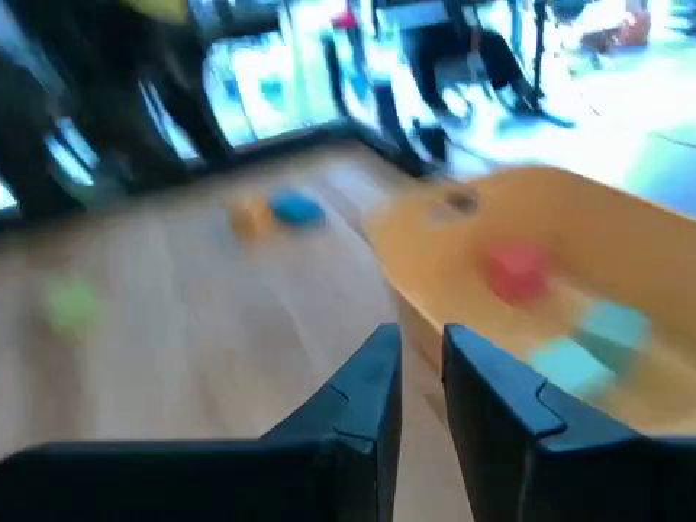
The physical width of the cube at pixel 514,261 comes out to 4.1cm.
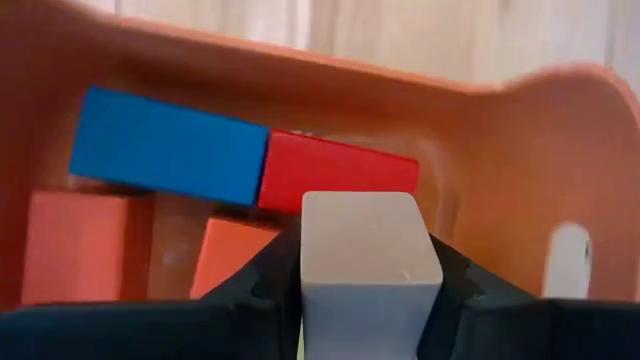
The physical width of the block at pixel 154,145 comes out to 2.8cm.
